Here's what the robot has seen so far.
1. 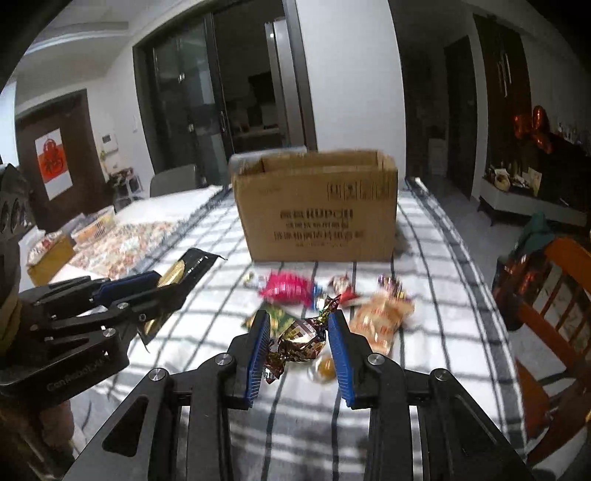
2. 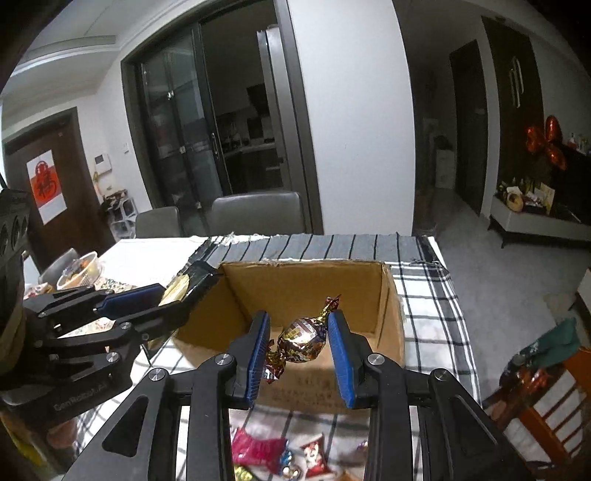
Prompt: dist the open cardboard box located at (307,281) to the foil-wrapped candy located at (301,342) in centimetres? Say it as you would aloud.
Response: Eighteen centimetres.

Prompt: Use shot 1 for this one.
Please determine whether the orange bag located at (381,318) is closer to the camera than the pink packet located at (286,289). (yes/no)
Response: Yes.

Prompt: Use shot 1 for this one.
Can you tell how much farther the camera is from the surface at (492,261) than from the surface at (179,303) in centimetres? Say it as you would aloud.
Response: One hundred fourteen centimetres.

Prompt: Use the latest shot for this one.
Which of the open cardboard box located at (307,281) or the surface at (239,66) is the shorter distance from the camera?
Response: The open cardboard box located at (307,281).

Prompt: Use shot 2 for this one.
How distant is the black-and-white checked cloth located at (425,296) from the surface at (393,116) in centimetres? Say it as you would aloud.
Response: One hundred six centimetres.

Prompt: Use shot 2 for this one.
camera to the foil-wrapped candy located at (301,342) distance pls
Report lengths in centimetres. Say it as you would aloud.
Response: Twelve centimetres.

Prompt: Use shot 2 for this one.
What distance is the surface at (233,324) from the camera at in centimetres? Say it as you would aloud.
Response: Thirty-four centimetres.

